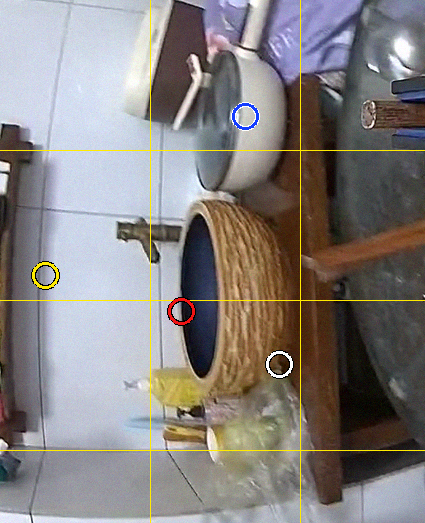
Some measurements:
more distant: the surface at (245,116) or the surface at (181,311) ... the surface at (181,311)
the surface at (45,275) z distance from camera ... 45.0in
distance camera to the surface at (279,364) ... 35.5in
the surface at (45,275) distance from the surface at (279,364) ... 23.2in
